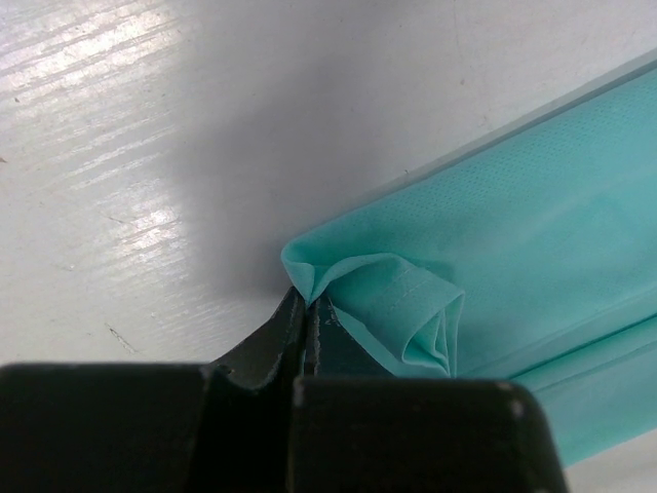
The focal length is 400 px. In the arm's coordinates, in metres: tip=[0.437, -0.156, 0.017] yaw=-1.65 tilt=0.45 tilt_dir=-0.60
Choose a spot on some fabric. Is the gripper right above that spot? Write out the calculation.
Fabric: at (308, 277)
Spot straight below the gripper: (310, 295)
Error right in the picture ≈ -0.002 m
Error up in the picture ≈ 0.013 m
Picture right, in the arm's axes = (cos(yaw), sin(yaw)) = (cos(-1.65), sin(-1.65)) = (-0.079, -0.997)
Picture up, in the arm's axes = (-sin(yaw), cos(yaw)) = (0.997, -0.079)
Move = error right × picture right + error up × picture up = -0.002 × (-0.079, -0.997) + 0.013 × (0.997, -0.079) = (0.013, 0.001) m
Goal = tip + move = (0.437, -0.156) + (0.013, 0.001) = (0.450, -0.155) m
Length of the move = √(0.013² + 0.001²) = 0.013 m
Lined up (within 0.02 m)? 0.013 < 0.02, so yes
